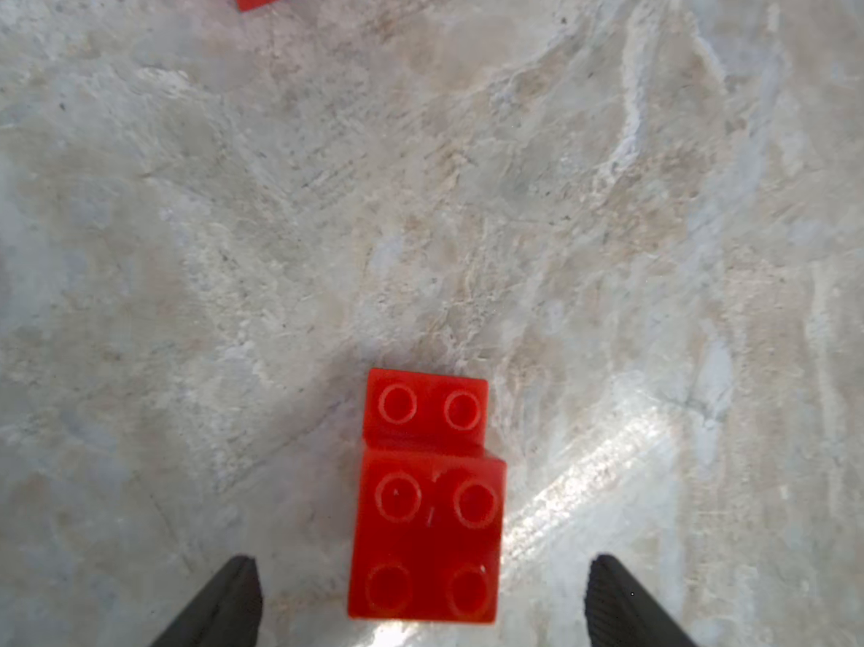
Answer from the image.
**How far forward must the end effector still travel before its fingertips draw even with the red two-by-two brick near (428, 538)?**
8 millimeters

